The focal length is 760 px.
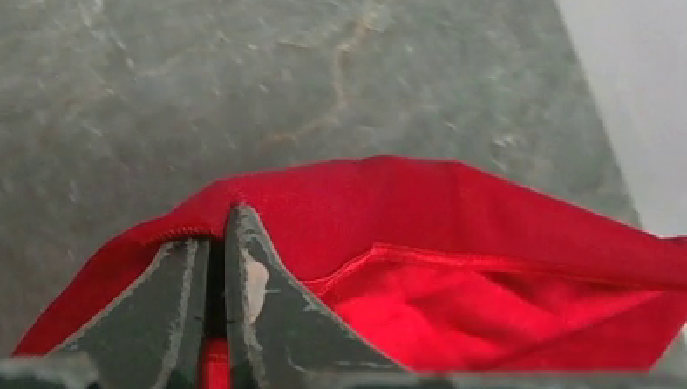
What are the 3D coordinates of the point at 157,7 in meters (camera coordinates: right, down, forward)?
(-0.103, -0.104, 0.403)

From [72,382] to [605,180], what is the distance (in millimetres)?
651

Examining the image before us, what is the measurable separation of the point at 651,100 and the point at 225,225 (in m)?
0.615

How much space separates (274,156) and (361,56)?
106mm

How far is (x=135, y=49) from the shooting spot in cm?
39.0

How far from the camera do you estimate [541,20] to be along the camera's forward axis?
641 mm

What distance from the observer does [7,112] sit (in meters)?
0.339

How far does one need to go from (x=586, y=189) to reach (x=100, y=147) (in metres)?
0.405

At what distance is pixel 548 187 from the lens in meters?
0.595

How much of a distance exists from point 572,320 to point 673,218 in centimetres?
33.3

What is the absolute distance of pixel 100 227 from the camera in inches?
14.12

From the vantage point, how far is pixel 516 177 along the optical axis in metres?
0.573

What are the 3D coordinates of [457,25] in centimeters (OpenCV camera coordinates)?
(8.2, -12.6, 56.8)

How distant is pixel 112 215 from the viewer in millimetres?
364

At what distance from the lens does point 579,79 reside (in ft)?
2.153

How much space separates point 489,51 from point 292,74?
194 mm

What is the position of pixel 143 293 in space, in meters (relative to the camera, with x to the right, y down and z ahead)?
(-0.027, 0.013, 0.099)

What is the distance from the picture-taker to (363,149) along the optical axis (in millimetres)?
482
